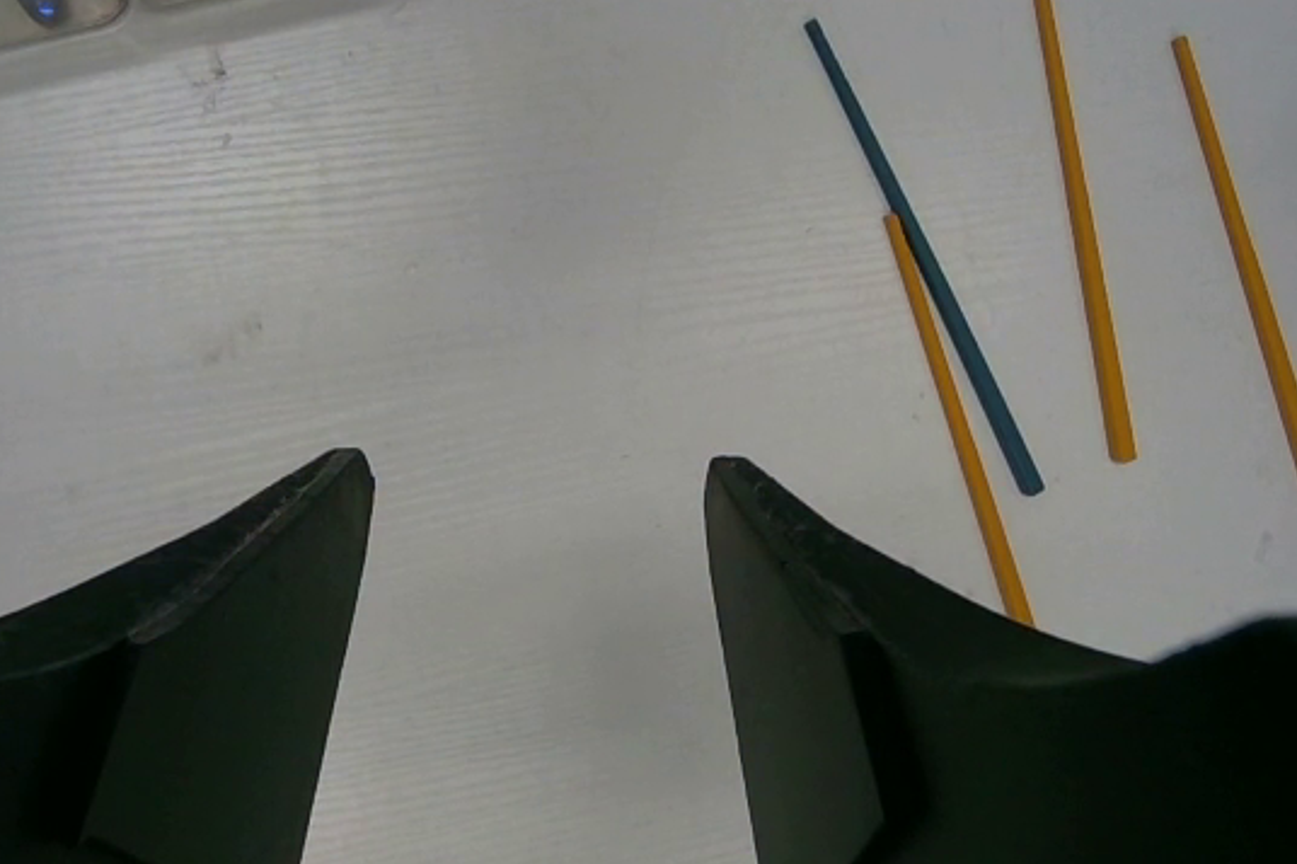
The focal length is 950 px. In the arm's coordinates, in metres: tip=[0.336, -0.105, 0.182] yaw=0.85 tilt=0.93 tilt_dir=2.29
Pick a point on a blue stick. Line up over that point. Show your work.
Blue stick: at (954, 320)
Spot straight below the gripper: (466, 436)
Offset right in the image ≈ 0.171 m
Offset up in the image ≈ 0.041 m
Image right, in the arm's axes = (cos(yaw), sin(yaw)) = (cos(0.85), sin(0.85)) = (0.660, 0.751)
Image up, in the arm's axes = (-sin(yaw), cos(yaw)) = (-0.751, 0.660)
Move = offset right × image right + offset up × image up = 0.171 × (0.660, 0.751) + 0.041 × (-0.751, 0.660) = (0.082, 0.155) m
Goal = tip + move = (0.336, -0.105) + (0.082, 0.155) = (0.418, 0.050) m
Length of the move = √(0.082² + 0.155²) = 0.175 m
Lined up already (within 0.02 m)? 0.175 ≥ 0.02, so no
